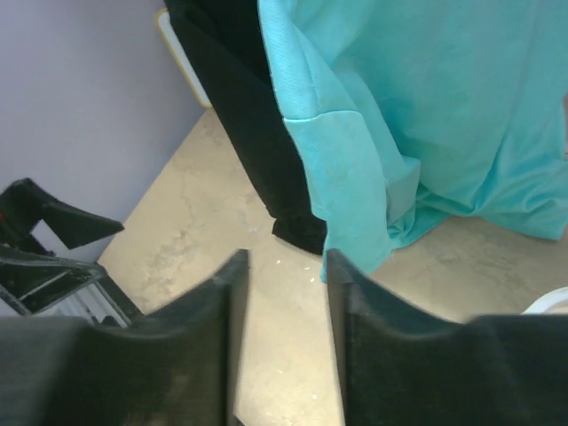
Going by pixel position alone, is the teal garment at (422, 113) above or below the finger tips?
In the 2D image, the teal garment at (422, 113) is above the finger tips.

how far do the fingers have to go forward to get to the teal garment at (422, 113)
228 mm ahead.

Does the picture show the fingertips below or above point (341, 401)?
The fingertips appear above point (341, 401) in the picture.

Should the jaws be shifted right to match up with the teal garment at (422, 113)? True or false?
true

